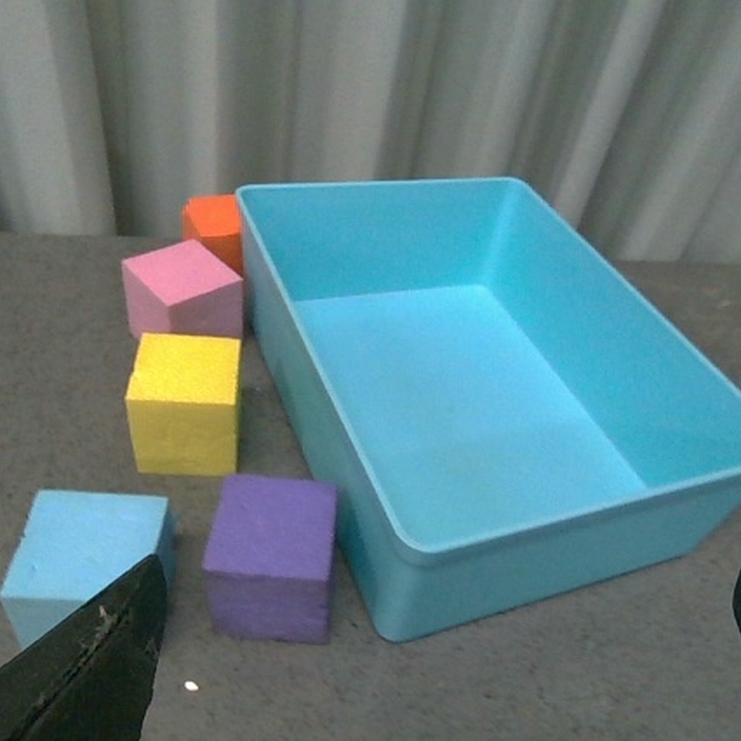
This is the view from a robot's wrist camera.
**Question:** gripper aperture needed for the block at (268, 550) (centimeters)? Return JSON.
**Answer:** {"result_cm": 6}

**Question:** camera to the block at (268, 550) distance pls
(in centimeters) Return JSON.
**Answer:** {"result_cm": 32}

